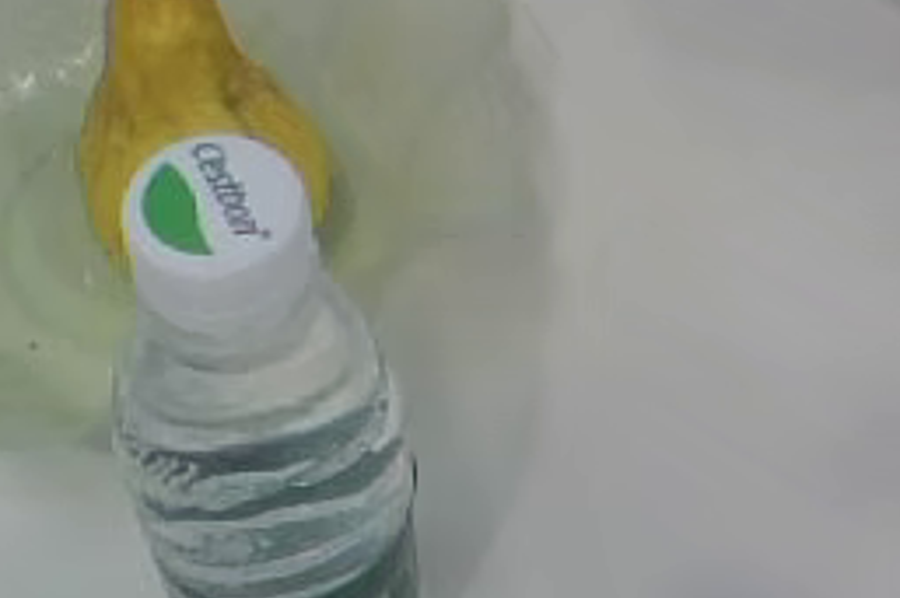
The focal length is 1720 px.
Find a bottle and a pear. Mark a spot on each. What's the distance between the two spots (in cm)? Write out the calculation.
Bottle: at (257, 403), depth: about 31.4 cm
Pear: at (180, 82), depth: about 44.3 cm
Offset in the image plane: about 9.6 cm
Depth offset = 44.3 - 31.4 = 12.9 cm
Distance = sqrt(offset in the image plane^2 + depth offset^2) = sqrt(9.6^2 + 12.9^2) = 16.1 cm
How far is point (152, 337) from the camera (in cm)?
30.8
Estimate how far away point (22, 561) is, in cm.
45.6
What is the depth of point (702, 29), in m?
0.550
